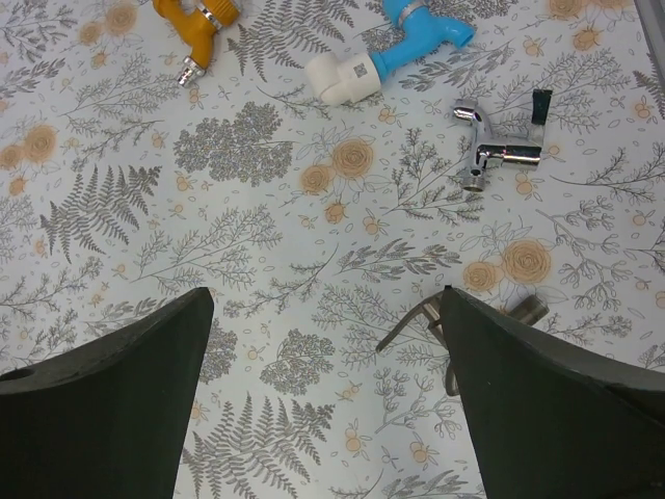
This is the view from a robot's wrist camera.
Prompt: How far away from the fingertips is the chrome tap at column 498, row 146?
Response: 26.6 centimeters

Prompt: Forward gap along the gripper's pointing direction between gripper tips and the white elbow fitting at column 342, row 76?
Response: 27.1 centimeters

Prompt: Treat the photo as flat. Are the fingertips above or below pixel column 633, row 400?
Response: above

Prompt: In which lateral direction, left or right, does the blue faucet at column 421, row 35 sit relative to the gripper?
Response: right

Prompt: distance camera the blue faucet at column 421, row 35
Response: 36.7 centimeters

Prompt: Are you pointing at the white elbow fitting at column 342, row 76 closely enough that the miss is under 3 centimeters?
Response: no

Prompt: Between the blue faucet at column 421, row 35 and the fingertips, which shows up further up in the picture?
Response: the blue faucet at column 421, row 35

